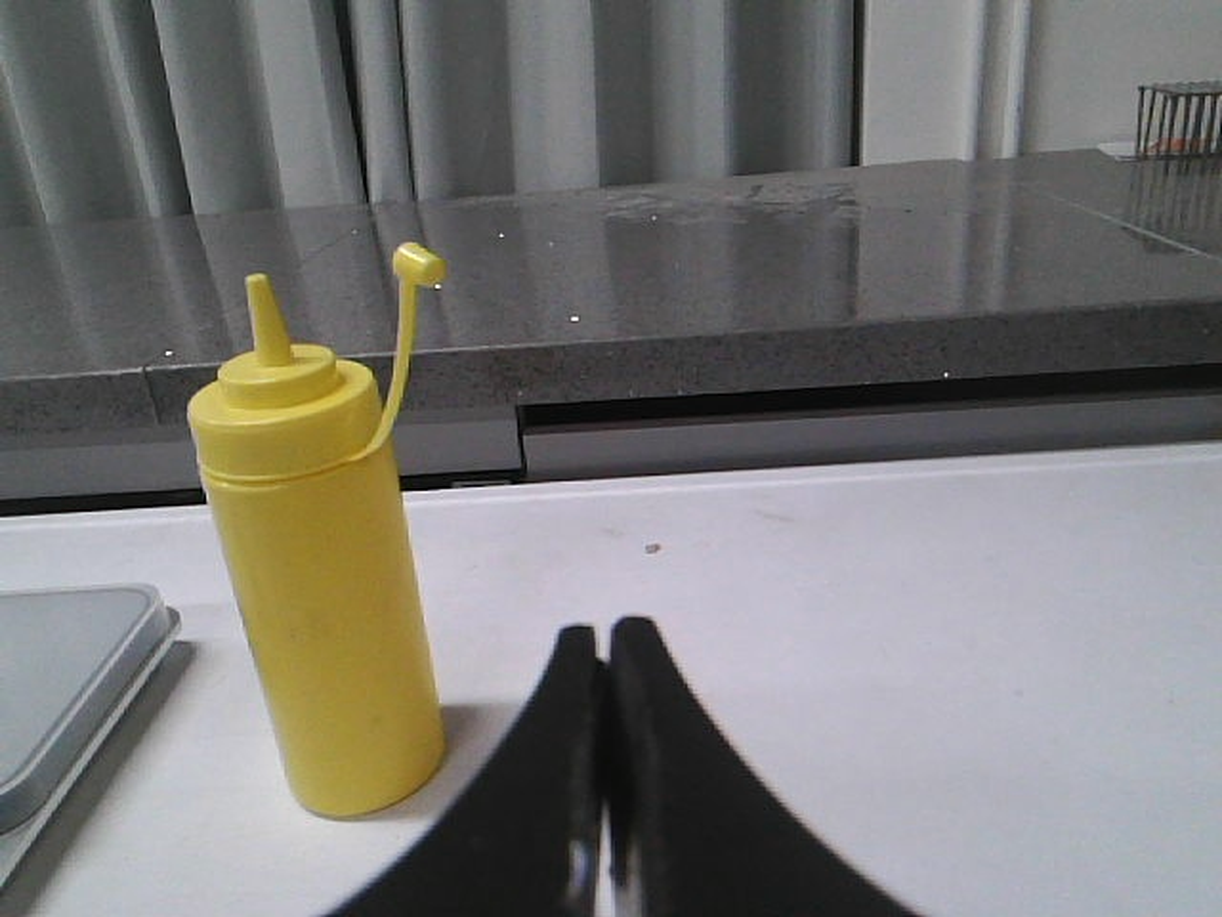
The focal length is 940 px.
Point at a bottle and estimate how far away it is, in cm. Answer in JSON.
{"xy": [291, 425], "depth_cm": 29.6}
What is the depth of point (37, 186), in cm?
116.3
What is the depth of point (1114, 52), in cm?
106.3
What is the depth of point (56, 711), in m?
0.378
